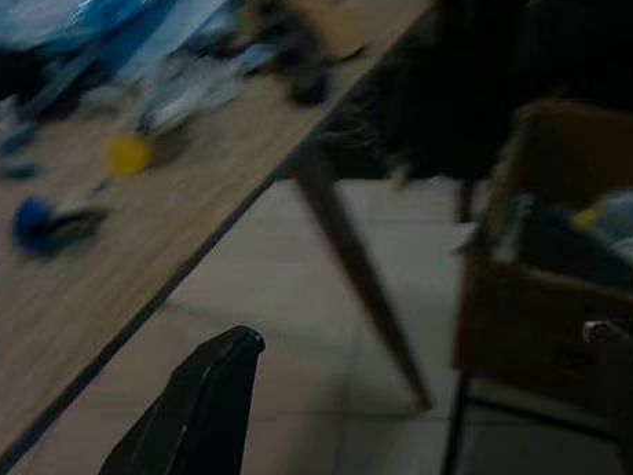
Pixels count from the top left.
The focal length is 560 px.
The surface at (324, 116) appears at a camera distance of 41cm.
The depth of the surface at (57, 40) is 47cm.
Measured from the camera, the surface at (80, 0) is 49cm away.
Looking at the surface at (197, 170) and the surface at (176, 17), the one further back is the surface at (176, 17).
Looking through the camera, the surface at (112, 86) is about 48cm away.
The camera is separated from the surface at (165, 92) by 44cm.
